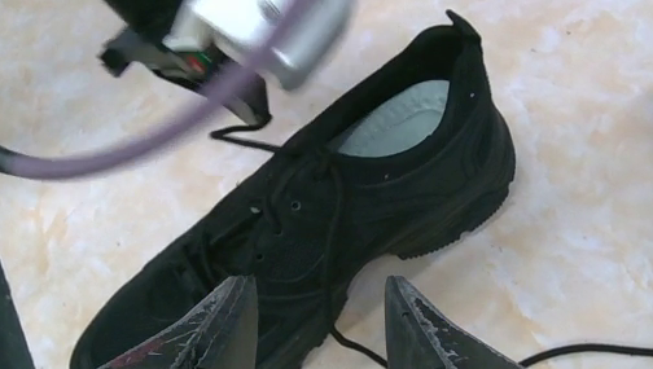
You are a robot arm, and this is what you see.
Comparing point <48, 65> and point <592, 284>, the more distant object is point <48, 65>.
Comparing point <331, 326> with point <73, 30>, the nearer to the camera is point <331, 326>.
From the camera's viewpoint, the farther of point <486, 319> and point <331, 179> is point <486, 319>.
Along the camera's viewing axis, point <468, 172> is 29.5 centimeters out.
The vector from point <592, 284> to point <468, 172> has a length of 10.1 centimeters.
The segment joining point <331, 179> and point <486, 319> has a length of 13.2 centimeters.
